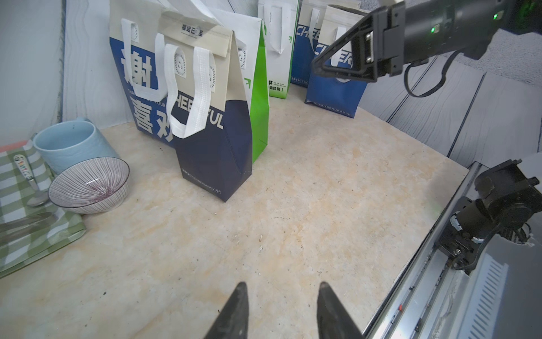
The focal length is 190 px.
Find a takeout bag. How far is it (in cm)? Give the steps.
Location: (206, 101)
Opposite edges: (165, 111), (246, 97)
Size in the image = √((246 - 165)² + (111 - 97)²) = 82 px
Physical size ≈ 12.2 cm
Depth = focal length × physical size / size in the image = 190 × 12.2 / 82 = 28.3 cm
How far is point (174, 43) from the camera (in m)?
0.25
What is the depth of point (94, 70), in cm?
43.0
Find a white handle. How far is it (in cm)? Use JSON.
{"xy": [144, 92], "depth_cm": 39.4}
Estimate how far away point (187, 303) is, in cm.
27.4
